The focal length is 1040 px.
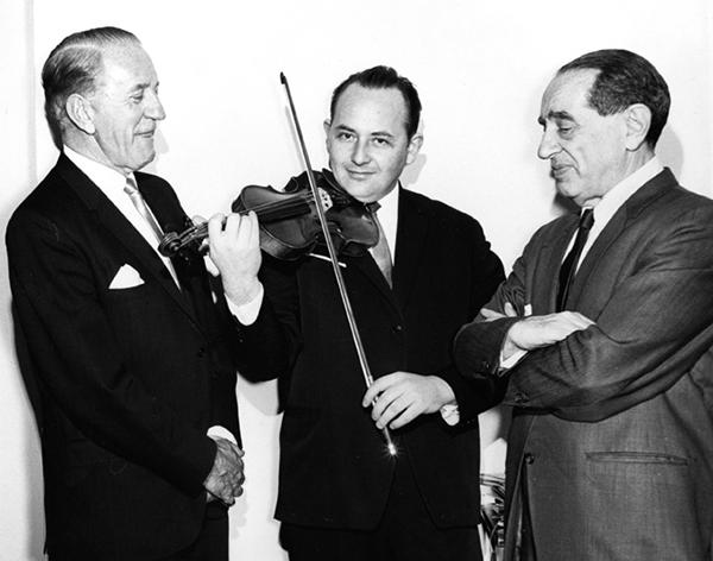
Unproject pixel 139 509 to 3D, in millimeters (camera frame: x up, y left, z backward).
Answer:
(-535, 508, -2434)

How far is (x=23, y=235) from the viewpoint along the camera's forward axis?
7.98ft

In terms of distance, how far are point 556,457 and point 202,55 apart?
1.76 m

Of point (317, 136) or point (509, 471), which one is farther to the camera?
point (317, 136)

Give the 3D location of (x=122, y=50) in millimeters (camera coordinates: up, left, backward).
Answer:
(579, 588, -2619)

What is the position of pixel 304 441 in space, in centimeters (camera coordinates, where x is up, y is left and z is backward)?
(-43, 14, -276)

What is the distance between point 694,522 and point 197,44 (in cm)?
208

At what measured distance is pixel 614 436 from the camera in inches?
92.0

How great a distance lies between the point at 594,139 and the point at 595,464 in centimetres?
80

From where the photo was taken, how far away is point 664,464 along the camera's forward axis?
2.29 meters

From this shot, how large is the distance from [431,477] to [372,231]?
2.19 feet

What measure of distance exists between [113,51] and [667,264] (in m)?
1.44

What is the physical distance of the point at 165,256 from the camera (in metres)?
2.58

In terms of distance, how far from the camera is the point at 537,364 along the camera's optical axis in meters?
2.41

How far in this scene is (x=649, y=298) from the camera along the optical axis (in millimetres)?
2303

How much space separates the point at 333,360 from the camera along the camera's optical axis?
2.80 meters

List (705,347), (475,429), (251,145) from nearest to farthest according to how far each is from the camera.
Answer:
(705,347), (475,429), (251,145)

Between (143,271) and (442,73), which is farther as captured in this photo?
(442,73)

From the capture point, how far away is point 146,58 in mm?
2674

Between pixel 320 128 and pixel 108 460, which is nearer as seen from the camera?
pixel 108 460

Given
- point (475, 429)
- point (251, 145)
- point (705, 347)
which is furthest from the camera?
point (251, 145)

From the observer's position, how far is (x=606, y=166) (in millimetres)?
2578

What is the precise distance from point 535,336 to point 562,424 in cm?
22
